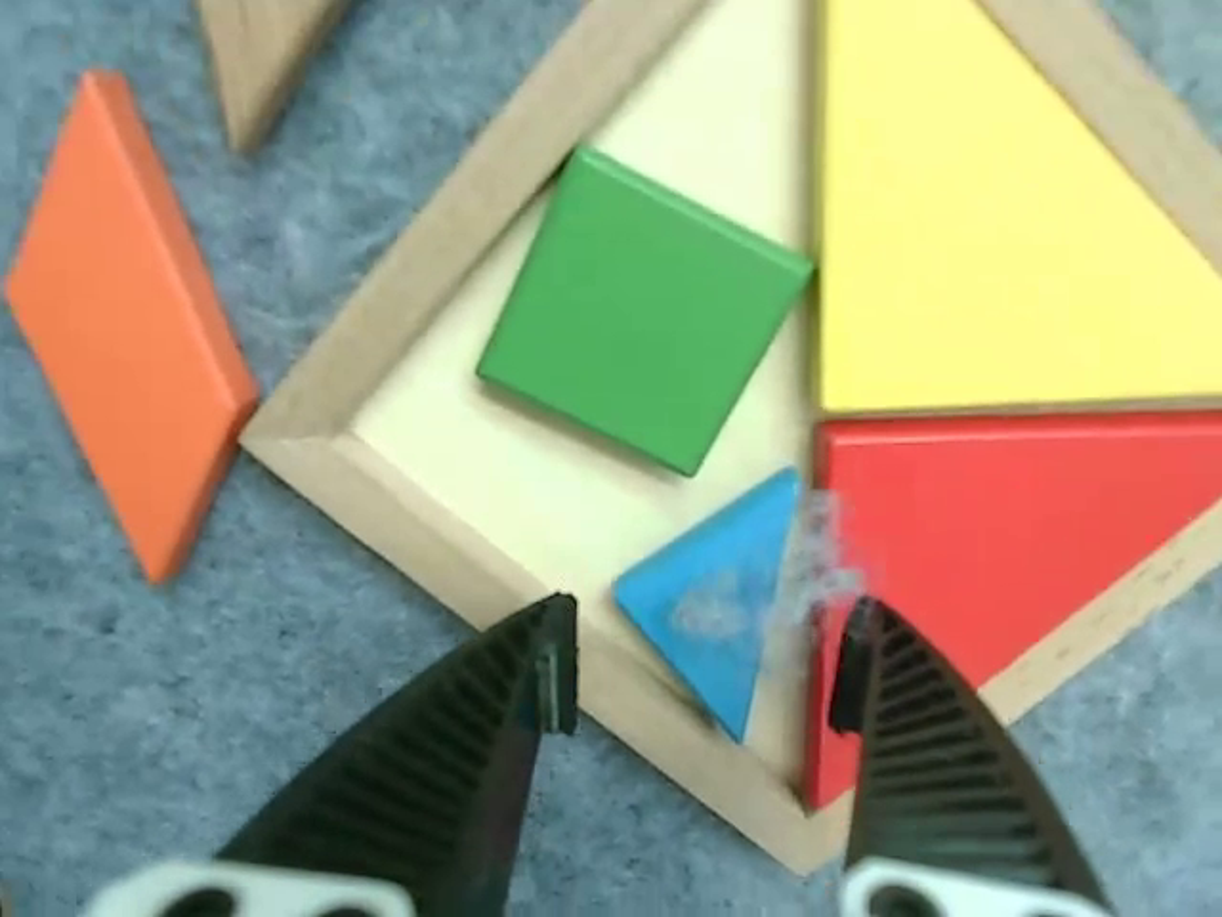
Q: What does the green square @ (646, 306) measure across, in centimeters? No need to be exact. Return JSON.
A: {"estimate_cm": 3}
